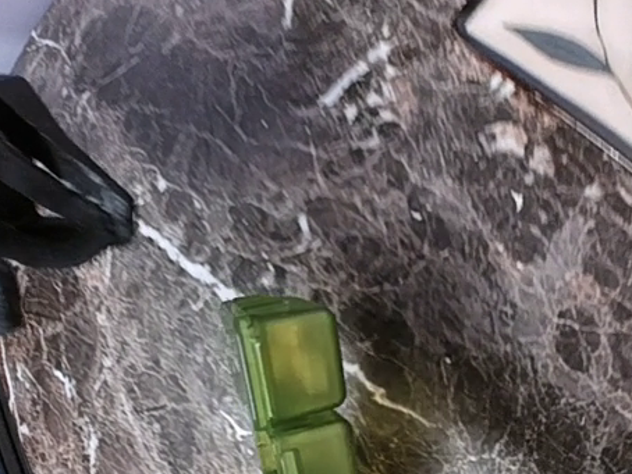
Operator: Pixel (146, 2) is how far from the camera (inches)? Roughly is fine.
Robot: Roughly 12 in from the viewpoint.
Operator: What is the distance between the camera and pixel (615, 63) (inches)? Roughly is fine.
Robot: Roughly 5 in from the viewpoint.
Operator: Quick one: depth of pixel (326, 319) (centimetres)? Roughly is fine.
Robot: Looks like 11 cm.
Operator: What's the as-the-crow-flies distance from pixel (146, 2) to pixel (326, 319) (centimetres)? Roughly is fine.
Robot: 29 cm
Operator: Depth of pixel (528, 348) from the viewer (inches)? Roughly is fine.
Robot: About 5 in from the camera.
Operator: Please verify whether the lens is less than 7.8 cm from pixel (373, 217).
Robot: Nope.
